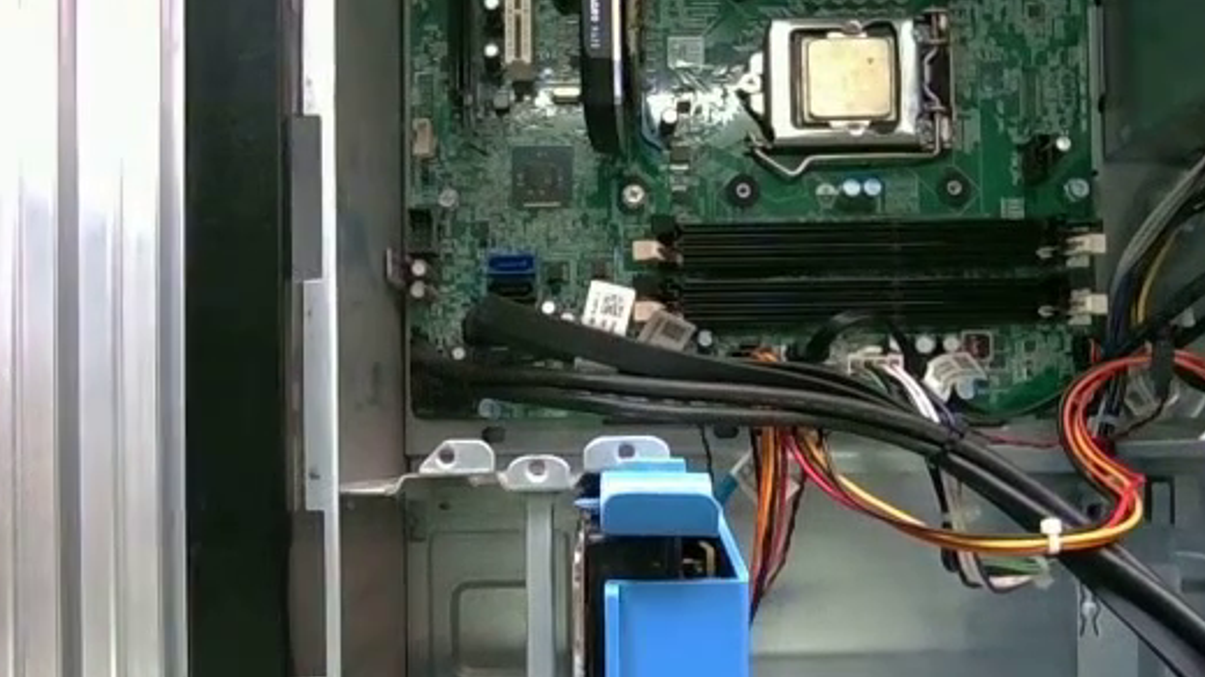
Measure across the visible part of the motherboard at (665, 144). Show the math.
Real size: about 24.5 cm
Edge pixels: (409, 144), (1092, 144)
Size in pixels = 1092 - 409 = 683 px
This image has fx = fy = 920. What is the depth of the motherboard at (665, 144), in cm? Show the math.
Depth = focal length * real size / size in pixels = 920 * 24.5 / 683 = 33.0 cm
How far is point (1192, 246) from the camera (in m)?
0.329
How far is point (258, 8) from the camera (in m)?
0.171
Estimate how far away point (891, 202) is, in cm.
32.5
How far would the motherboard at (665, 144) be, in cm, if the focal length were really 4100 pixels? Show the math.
Depth = focal length * real size / size in pixels = 4100 * 24.5 / 683 = 147.1 cm
